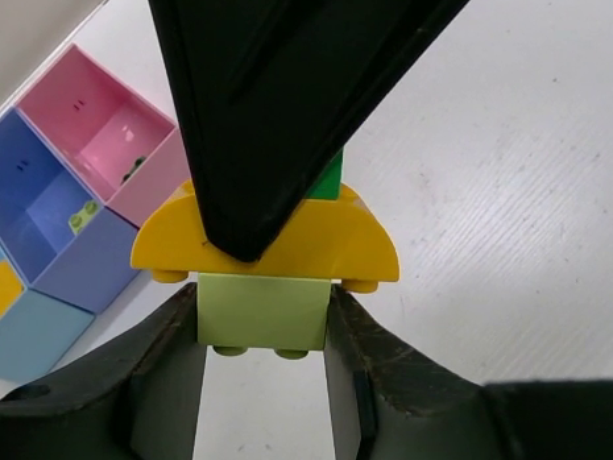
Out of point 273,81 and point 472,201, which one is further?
point 472,201

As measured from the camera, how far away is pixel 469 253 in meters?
0.319

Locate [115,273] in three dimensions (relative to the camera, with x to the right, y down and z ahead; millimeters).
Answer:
(-143, 33, 379)

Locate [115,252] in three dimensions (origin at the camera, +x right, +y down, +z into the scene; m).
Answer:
(-0.139, 0.016, 0.367)

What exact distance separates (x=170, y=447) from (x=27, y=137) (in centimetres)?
42.3

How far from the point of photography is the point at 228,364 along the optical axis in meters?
0.341

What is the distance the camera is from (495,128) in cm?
34.9

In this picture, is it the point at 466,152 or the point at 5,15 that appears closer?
the point at 466,152

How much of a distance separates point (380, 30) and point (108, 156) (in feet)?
1.365

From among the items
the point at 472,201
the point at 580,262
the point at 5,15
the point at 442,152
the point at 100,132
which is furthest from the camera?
the point at 5,15

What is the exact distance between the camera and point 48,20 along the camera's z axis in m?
0.581

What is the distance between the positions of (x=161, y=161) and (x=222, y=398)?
164 millimetres

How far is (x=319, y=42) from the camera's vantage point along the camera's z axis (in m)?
0.095

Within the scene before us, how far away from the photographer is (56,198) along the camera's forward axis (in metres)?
0.463

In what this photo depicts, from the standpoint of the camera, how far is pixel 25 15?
0.562 m

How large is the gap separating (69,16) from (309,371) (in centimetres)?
51.9

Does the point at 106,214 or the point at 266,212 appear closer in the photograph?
the point at 266,212

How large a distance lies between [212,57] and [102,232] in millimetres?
283

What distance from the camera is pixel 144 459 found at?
0.080 metres

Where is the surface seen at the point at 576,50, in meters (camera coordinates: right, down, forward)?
(0.181, -0.120, 0.353)

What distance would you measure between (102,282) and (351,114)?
0.325 meters

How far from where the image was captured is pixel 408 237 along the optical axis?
13.26 inches

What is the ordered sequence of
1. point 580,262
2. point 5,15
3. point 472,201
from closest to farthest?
point 580,262 < point 472,201 < point 5,15
